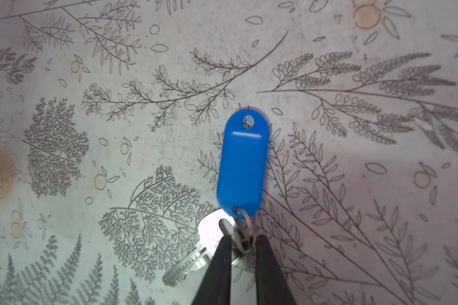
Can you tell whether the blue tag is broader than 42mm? no
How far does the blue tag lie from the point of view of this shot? about 99mm
